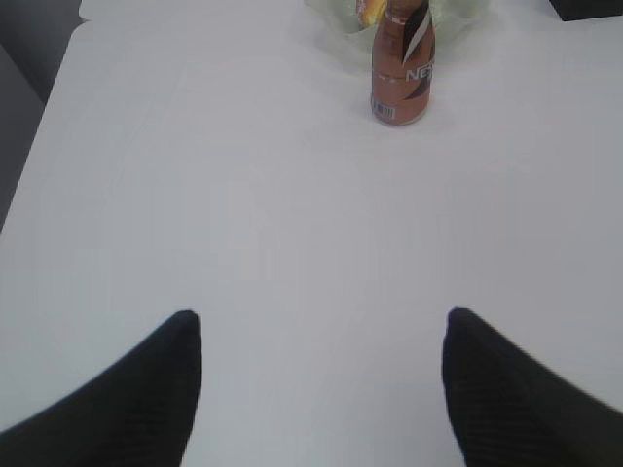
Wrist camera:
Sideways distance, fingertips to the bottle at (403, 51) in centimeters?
right 7.4 cm

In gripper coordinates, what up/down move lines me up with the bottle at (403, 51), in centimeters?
up 5.8 cm

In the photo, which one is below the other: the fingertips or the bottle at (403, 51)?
the fingertips

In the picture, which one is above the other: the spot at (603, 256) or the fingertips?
the spot at (603, 256)

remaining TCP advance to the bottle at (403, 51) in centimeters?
approx. 33.6 cm

